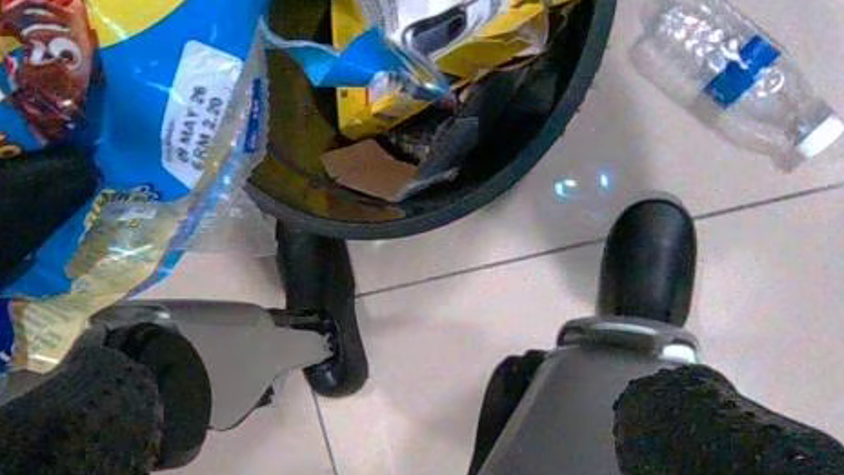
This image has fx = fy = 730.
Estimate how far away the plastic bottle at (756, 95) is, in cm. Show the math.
Real size: about 16.1 cm
Opposite edges: (651, 10), (823, 150)
Size in pixels = sqrt((823 - 651)^2 + (150 - 10)^2) = 222 px
Distance from the camera = focal length * real size / size in pixels = 730 * 16.1 / 222 = 52.9 cm
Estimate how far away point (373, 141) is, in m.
0.564
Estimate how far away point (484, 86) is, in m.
0.453
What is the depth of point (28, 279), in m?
0.205
